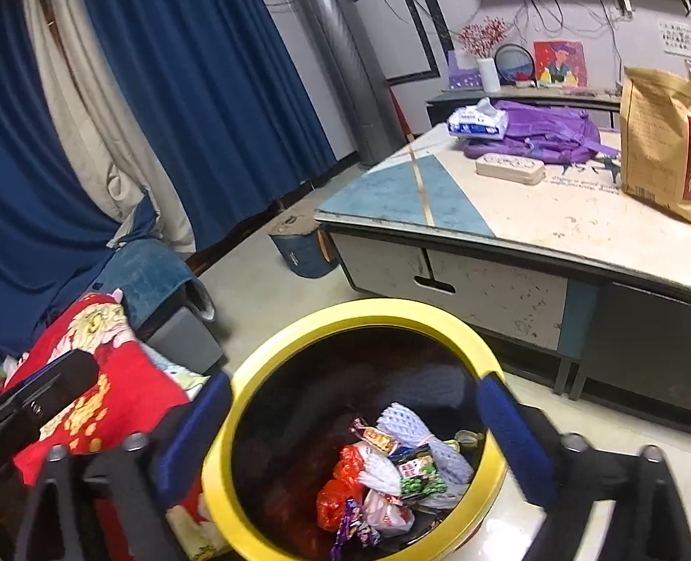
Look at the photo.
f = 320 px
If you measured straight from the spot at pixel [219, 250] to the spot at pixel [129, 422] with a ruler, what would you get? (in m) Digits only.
1.92

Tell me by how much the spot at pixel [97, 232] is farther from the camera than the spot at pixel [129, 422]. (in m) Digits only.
1.17

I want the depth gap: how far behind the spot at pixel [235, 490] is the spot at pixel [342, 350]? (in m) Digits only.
0.12

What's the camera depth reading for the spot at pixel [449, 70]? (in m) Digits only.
1.67

